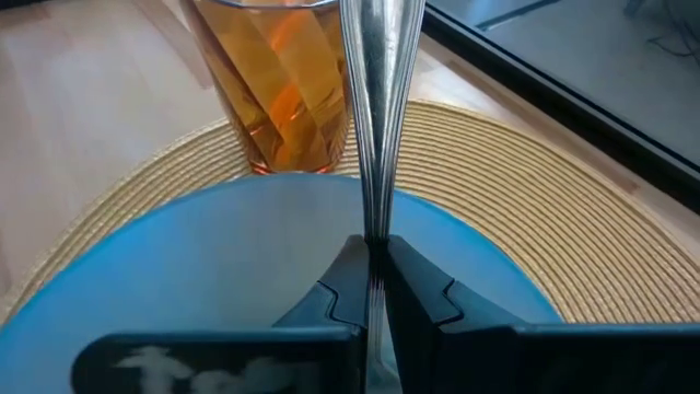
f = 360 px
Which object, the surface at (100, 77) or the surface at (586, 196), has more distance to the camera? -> the surface at (100, 77)
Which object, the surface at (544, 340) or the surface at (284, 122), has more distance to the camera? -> the surface at (284, 122)
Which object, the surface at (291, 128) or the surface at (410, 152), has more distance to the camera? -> the surface at (410, 152)
